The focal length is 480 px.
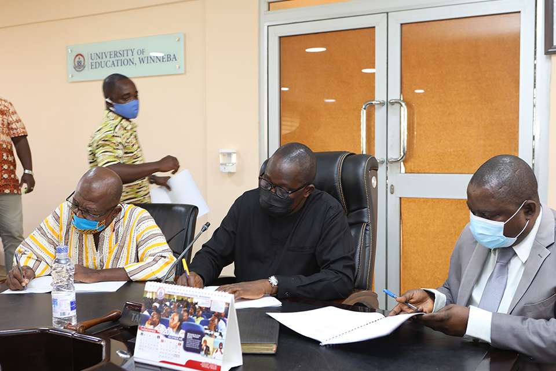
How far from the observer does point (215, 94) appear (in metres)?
3.84

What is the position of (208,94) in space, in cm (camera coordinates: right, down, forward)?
(-56, -73, 386)

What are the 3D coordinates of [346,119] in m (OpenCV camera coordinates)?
(0.50, -0.49, 3.54)

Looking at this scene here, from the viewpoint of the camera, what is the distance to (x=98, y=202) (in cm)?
177

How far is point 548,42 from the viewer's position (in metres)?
2.96

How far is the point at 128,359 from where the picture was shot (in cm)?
103

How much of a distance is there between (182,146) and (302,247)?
2.42 meters

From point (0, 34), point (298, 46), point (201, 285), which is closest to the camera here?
point (201, 285)

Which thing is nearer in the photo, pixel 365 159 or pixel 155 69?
pixel 365 159

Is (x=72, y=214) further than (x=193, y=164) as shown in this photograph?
No

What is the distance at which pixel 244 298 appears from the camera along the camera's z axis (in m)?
1.50

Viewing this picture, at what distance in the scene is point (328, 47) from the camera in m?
3.57

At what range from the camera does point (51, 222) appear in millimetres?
1909

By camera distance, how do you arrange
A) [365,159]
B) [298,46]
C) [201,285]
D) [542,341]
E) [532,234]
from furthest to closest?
[298,46], [365,159], [201,285], [532,234], [542,341]

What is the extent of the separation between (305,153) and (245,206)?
362mm

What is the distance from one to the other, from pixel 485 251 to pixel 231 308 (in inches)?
33.4

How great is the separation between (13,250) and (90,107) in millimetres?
1496

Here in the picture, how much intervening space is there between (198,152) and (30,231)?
2.05 metres

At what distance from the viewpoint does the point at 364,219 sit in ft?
6.75

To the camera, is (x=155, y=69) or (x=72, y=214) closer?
(x=72, y=214)

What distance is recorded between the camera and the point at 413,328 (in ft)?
4.10

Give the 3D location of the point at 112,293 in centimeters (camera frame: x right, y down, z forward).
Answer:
(-54, 35, 157)

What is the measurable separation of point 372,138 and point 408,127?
0.26 metres
